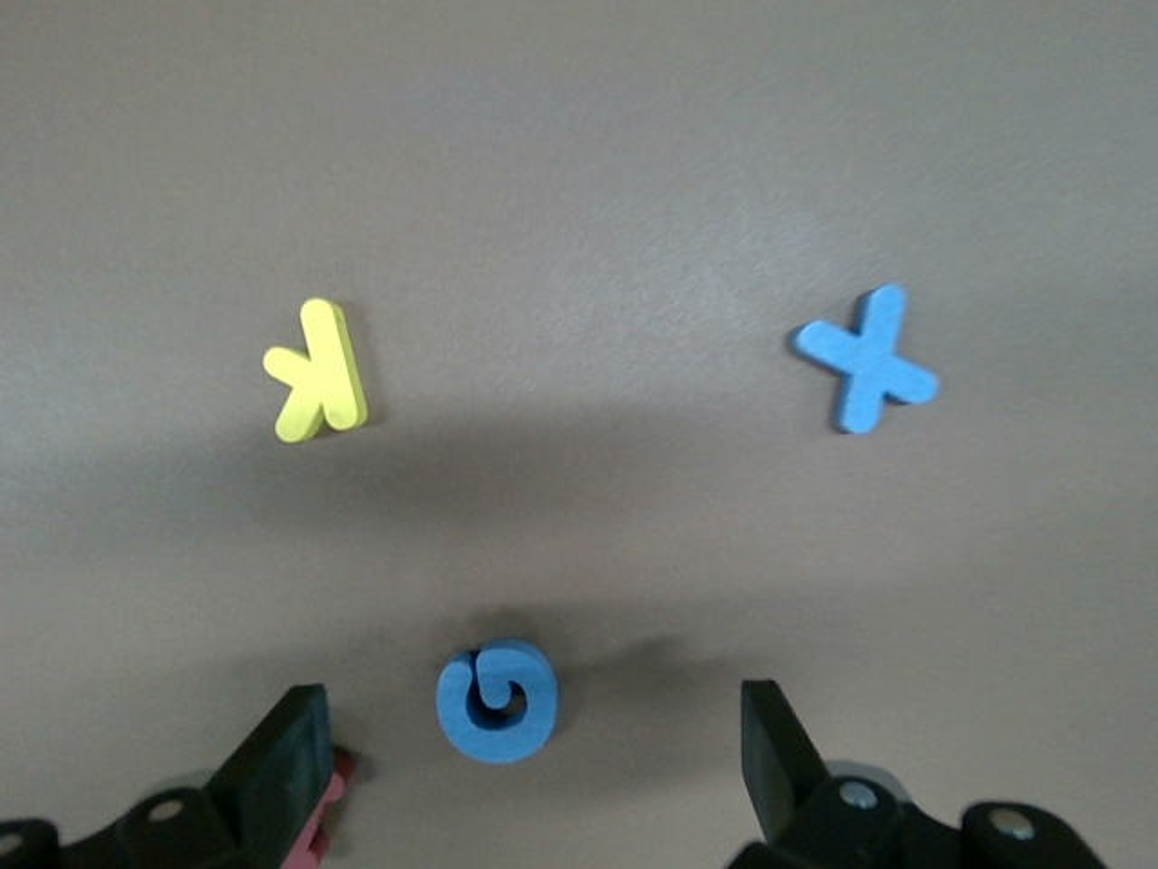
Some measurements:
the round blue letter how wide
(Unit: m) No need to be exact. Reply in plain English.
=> That'd be about 0.03 m.
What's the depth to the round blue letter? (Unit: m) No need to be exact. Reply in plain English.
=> About 0.18 m from the camera.
